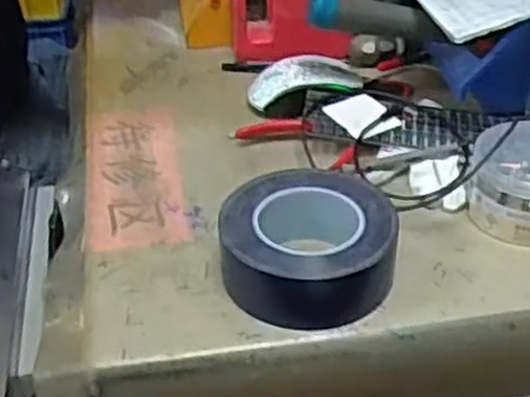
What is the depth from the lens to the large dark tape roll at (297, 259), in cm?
61.7
